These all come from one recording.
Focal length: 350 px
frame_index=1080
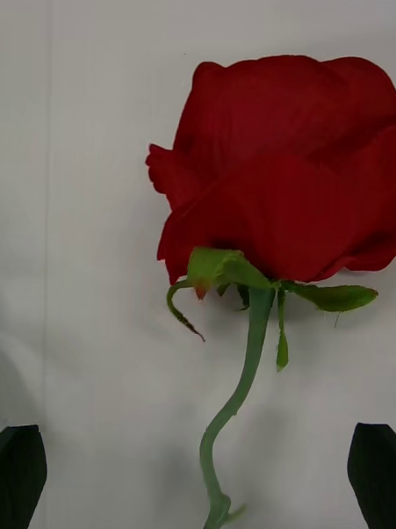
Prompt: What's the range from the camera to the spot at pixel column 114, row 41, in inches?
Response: Depth: 6.5 in.

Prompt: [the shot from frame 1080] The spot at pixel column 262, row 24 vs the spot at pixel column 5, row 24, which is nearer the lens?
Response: The spot at pixel column 262, row 24 is closer to the camera.

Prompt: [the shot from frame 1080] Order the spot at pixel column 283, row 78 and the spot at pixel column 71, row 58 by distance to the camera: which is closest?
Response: The spot at pixel column 283, row 78 is closer to the camera.

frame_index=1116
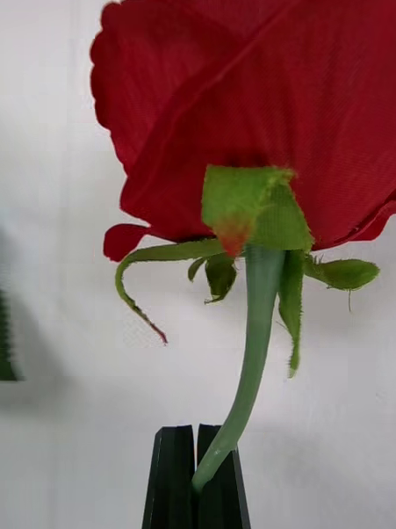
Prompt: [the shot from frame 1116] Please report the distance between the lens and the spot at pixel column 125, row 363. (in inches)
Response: Around 7.0 in.

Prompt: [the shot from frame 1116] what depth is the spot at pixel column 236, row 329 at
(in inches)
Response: The spot at pixel column 236, row 329 sits about 6.5 in away.

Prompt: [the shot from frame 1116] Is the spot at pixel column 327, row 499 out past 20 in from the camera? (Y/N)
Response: N.

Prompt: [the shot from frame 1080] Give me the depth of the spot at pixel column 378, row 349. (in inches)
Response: It's roughly 5.2 in from the lens.

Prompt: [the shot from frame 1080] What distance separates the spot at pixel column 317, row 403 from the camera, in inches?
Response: Roughly 5.4 in from the viewpoint.

